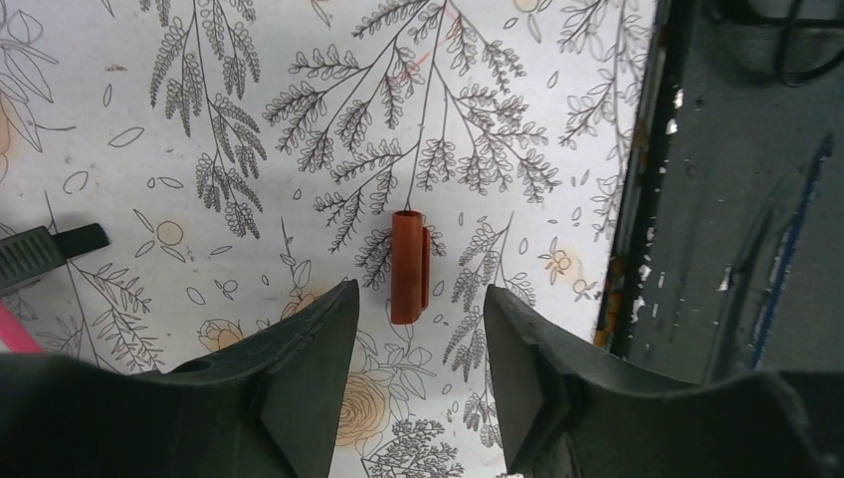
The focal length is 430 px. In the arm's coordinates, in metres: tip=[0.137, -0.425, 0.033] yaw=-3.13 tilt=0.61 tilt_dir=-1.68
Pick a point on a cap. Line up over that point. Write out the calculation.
Cap: at (409, 266)
Spot straight below the gripper: (415, 287)
Offset right in the picture: about -0.002 m
Offset up in the picture: about 0.009 m
Picture right, in the arm's axes = (cos(yaw), sin(yaw)) = (cos(-3.13), sin(-3.13)) = (-1.000, -0.012)
Picture up, in the arm's axes = (-sin(yaw), cos(yaw)) = (0.012, -1.000)
Move = offset right * picture right + offset up * picture up = -0.002 * (-1.000, -0.012) + 0.009 * (0.012, -1.000) = (0.002, -0.009) m
Goal = tip + move = (0.137, -0.425) + (0.002, -0.009) = (0.139, -0.434) m
Length of the move = sqrt(0.002^2 + (-0.009)^2) = 0.009 m
Lined up before moving (within 0.02 m)? 0.009 < 0.02, so yes
